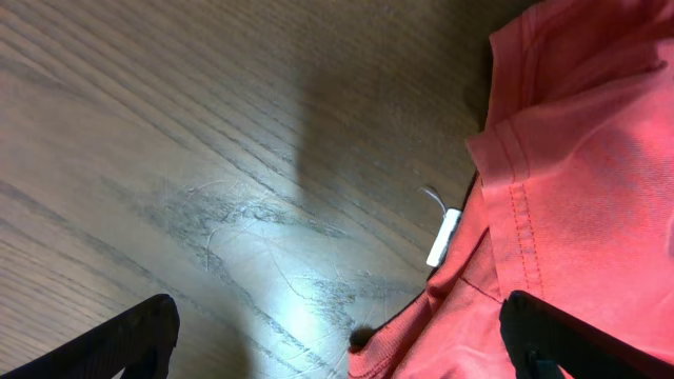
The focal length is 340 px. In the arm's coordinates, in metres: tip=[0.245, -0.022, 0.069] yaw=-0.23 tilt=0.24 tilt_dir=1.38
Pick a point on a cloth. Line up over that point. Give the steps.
Cloth: at (565, 235)
Spot straight below the gripper: (339, 222)
Offset right in the picture ≈ 0.098 m
Offset up in the picture ≈ 0.004 m
Picture right, in the arm's axes = (cos(yaw), sin(yaw)) = (cos(-0.23), sin(-0.23)) = (0.974, -0.228)
Picture up, in the arm's axes = (-sin(yaw), cos(yaw)) = (0.228, 0.974)
Move = offset right × picture right + offset up × picture up = 0.098 × (0.974, -0.228) + 0.004 × (0.228, 0.974) = (0.096, -0.018) m
New position = tip + move = (0.245, -0.022) + (0.096, -0.018) = (0.341, -0.040) m
Length of the move = √(0.096² + (-0.018)²) = 0.098 m
Lined up already (within 0.02 m)? 0.098 ≥ 0.02, so no
